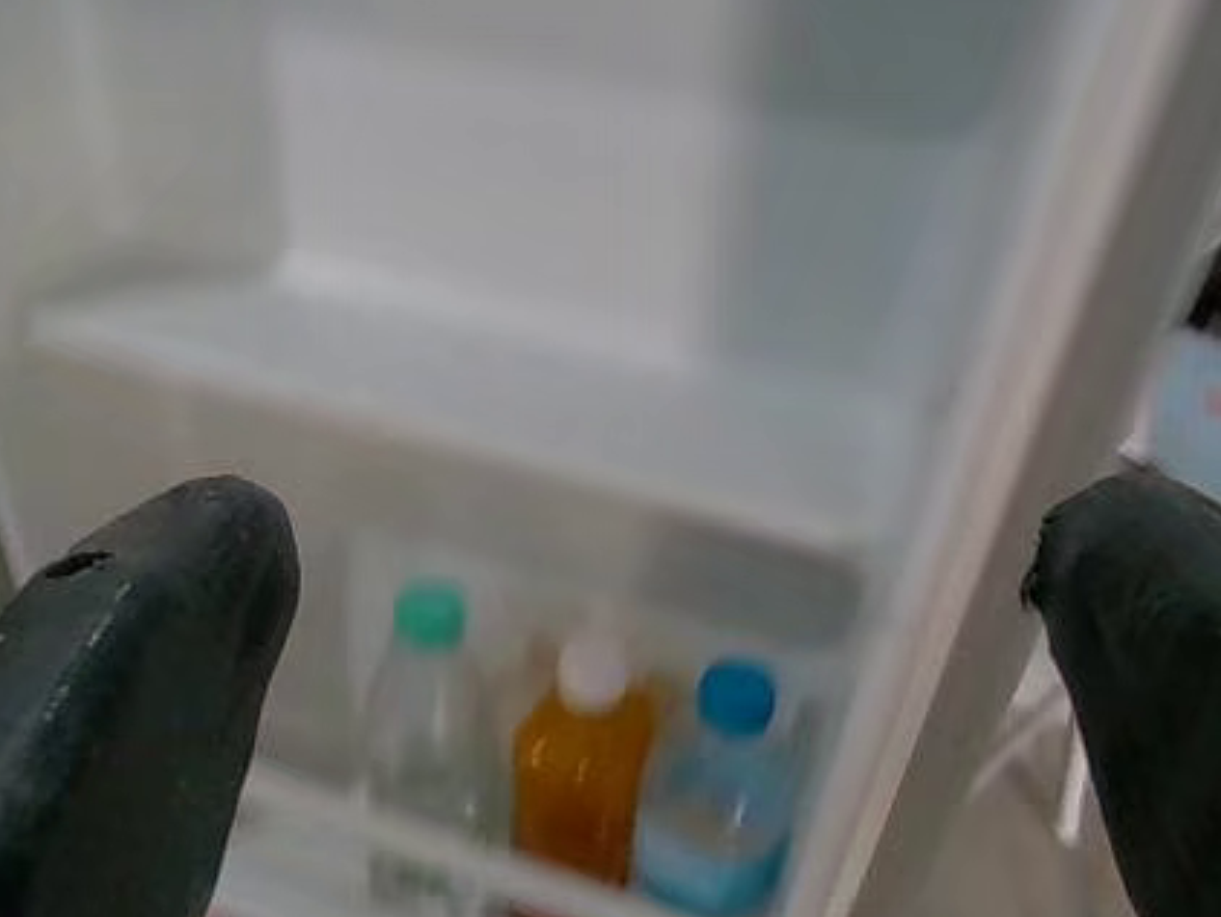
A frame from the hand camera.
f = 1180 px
For the fridge at 666,203 versus the orange bottle at 583,741, closer to the camera is the fridge.
Side to side, the width of the orange bottle at 583,741 is about 5.7cm.
